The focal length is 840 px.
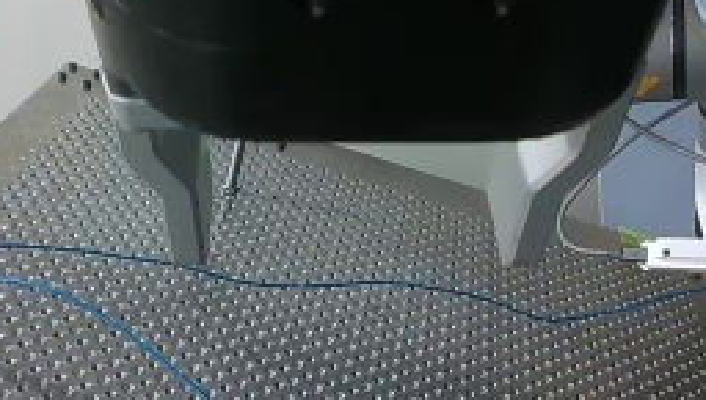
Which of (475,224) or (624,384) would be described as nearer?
(624,384)

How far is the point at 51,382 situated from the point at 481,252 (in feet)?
1.563

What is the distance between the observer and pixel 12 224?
0.740 meters

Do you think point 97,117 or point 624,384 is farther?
point 97,117

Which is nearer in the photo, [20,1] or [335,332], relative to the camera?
[335,332]

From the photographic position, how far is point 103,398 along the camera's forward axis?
0.615m

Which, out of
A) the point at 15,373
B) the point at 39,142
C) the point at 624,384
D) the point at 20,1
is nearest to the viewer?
the point at 15,373

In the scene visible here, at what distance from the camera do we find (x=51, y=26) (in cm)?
144.7

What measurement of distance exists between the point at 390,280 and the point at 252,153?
23.4 centimetres

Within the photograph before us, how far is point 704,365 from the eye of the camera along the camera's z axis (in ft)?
2.810

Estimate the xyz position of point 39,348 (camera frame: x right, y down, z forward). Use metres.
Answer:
(-0.243, 0.116, 0.636)

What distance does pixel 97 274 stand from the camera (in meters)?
0.720

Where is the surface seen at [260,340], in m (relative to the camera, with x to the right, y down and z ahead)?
(-0.079, 0.120, 0.710)

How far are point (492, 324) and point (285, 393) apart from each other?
24.0cm

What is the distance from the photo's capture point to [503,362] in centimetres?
77.6

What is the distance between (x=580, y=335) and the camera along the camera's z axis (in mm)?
841

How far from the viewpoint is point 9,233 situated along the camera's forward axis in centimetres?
73.0

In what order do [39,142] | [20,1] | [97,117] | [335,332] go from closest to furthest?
1. [335,332]
2. [39,142]
3. [97,117]
4. [20,1]

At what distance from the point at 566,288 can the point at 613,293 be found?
0.056 m

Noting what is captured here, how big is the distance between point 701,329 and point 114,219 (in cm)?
61.5

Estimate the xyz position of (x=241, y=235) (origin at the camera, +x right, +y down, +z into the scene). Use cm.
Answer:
(-11.0, 3.5, 82.0)

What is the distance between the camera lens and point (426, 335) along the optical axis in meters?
0.777

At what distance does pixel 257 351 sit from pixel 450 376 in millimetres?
173
